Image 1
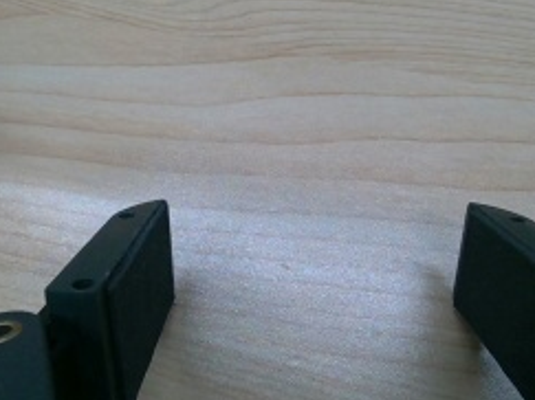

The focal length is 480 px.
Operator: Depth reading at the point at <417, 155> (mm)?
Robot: 122
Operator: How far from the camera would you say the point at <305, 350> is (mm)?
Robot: 96
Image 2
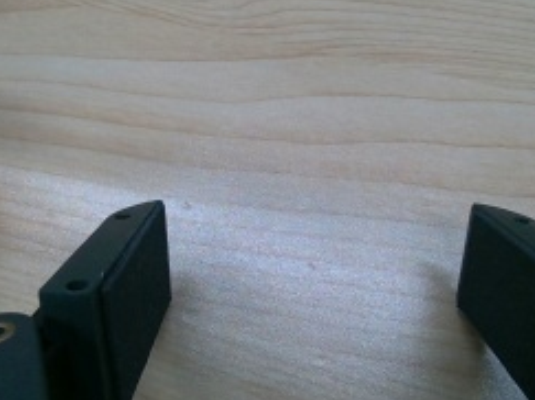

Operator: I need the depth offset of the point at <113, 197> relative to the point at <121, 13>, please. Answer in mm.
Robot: -35
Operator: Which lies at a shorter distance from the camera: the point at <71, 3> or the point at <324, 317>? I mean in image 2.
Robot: point at <324, 317>
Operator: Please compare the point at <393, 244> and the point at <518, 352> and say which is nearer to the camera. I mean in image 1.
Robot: point at <518, 352>
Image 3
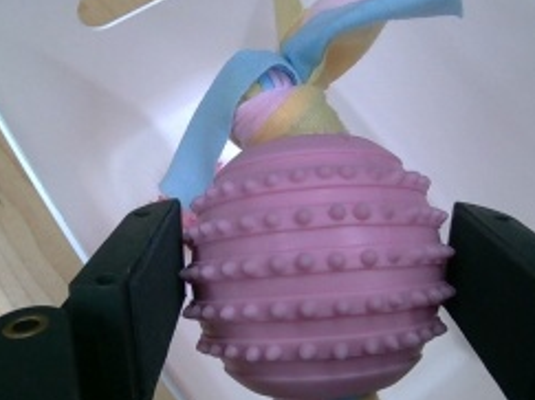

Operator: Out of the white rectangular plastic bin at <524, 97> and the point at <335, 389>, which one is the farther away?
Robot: white rectangular plastic bin at <524, 97>
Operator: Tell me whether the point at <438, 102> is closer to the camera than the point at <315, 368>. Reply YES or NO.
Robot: NO
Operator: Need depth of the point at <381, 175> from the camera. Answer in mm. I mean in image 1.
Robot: 119
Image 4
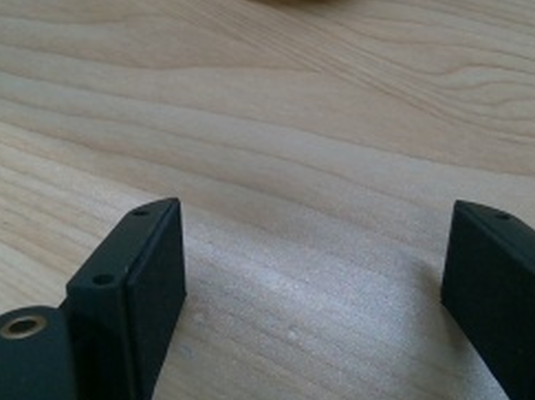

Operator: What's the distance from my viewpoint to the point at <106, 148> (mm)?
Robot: 126
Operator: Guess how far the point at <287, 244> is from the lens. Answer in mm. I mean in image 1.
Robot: 109
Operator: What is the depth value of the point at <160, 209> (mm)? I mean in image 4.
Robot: 86
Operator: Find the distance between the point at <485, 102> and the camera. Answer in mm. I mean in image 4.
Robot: 133
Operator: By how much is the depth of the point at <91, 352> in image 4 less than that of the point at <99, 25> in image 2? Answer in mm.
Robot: 83
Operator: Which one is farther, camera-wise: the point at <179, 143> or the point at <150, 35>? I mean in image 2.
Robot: point at <150, 35>
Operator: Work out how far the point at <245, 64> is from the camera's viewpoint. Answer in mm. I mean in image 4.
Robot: 142
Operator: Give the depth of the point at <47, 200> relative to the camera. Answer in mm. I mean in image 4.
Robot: 118
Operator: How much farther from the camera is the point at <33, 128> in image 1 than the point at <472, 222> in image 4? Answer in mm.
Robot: 46
